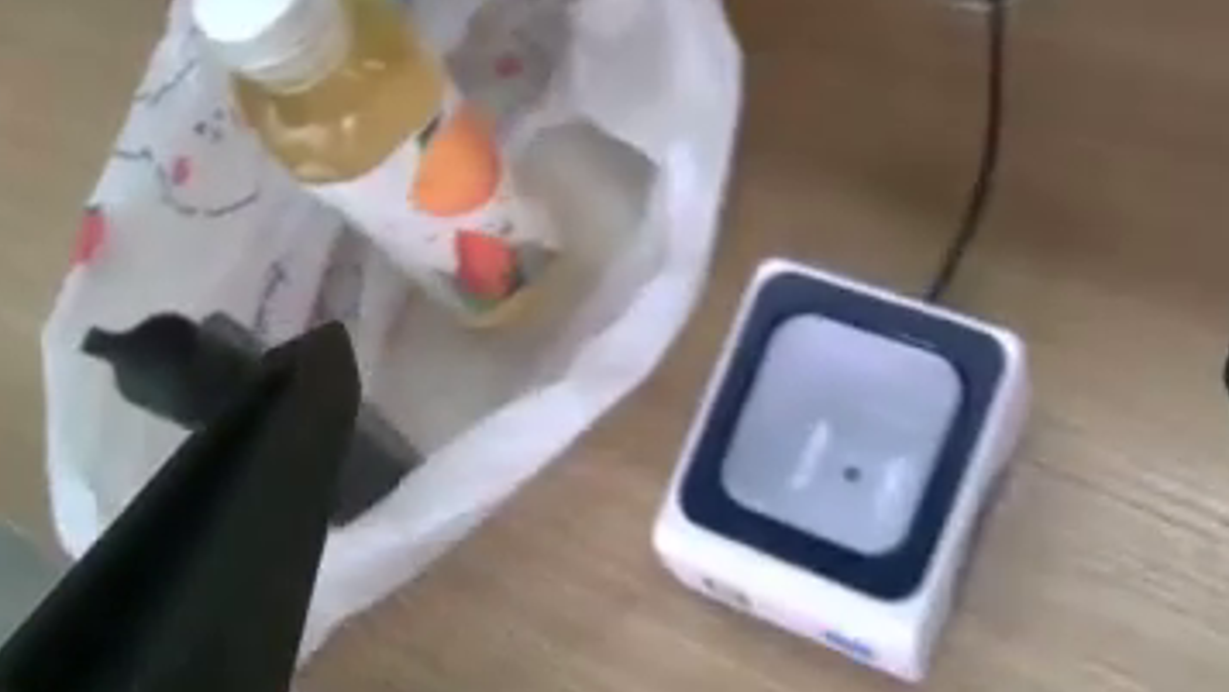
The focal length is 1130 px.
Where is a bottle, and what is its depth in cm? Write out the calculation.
Pixel: (352, 108)
Edge pixels: (304, 182), (446, 68)
Size in the image = sqrt((446 - 304)**2 + (182 - 68)**2) = 182 px
True size ~ 5.7 cm
Distance = focal length * true size / size in the image = 1130 * 5.7 / 182 = 35.4 cm
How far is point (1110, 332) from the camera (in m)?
0.407
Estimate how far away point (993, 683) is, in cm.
37.9
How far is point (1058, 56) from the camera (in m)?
0.448
